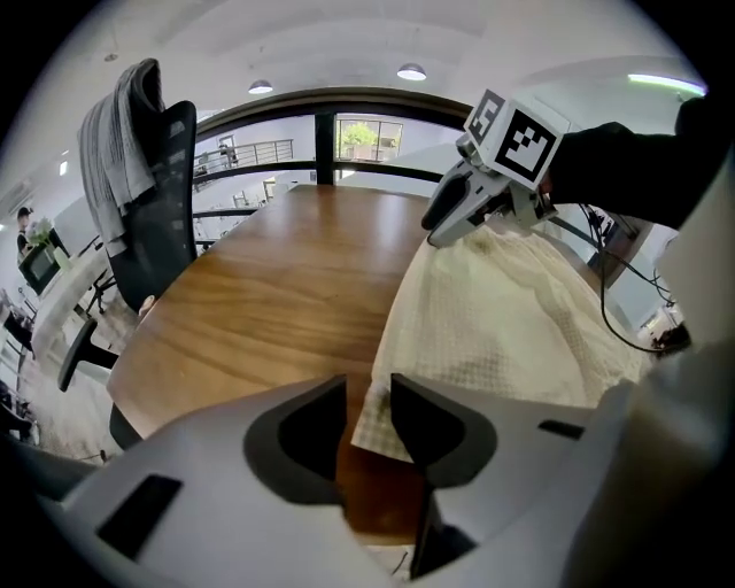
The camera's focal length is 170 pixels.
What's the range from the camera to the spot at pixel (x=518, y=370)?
11.6 cm.

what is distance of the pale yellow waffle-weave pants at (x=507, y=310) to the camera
16.1 cm.

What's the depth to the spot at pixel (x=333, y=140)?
42.7 cm.

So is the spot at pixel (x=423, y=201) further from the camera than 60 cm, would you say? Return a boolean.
False

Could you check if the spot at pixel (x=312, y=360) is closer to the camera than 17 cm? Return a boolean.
True

